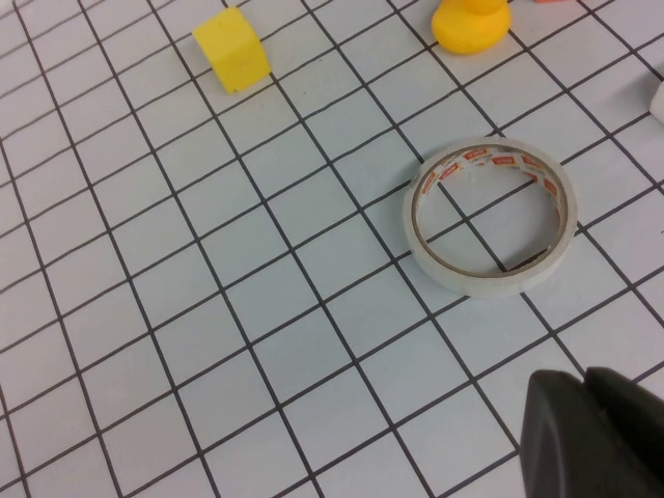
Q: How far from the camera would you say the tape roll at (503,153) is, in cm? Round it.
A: About 36 centimetres.
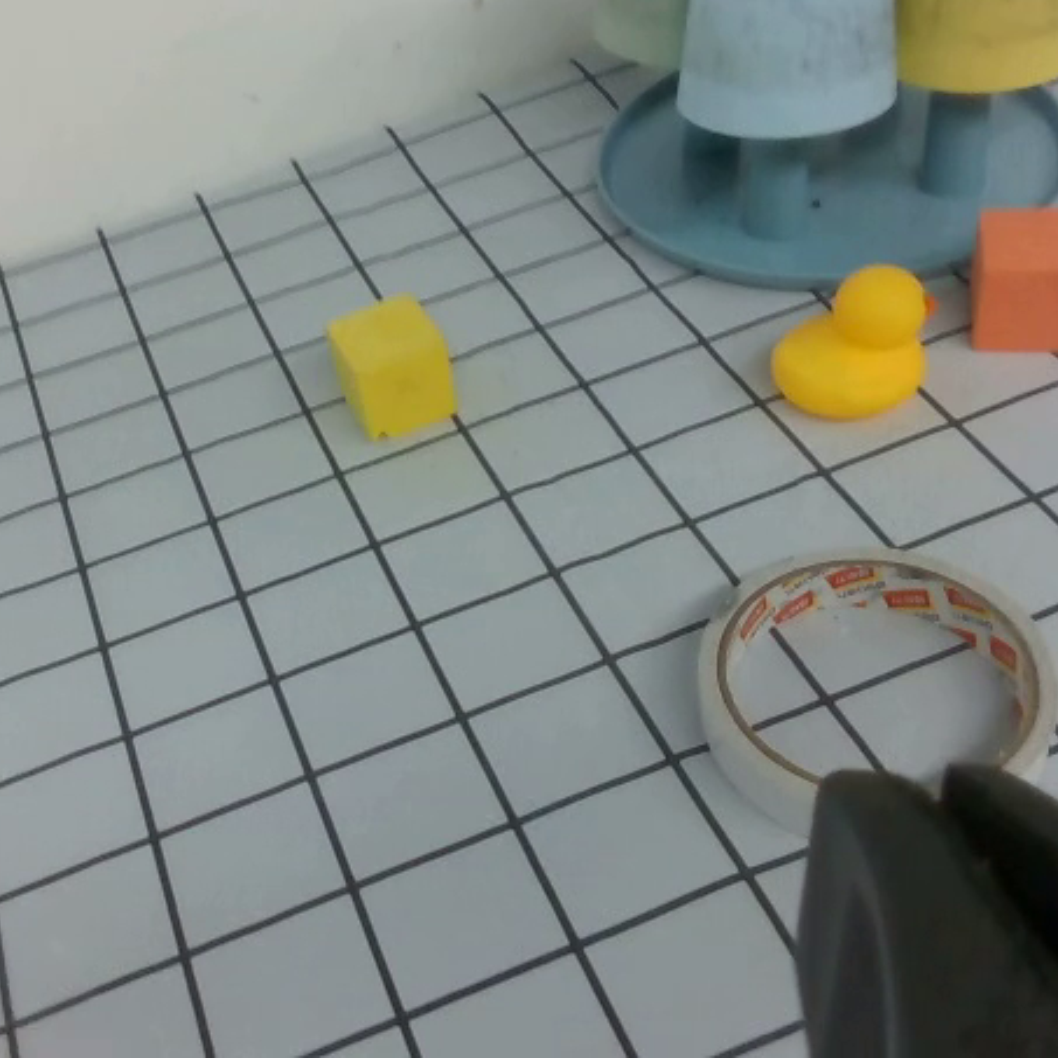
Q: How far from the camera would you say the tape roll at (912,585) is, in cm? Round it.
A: About 41 centimetres.
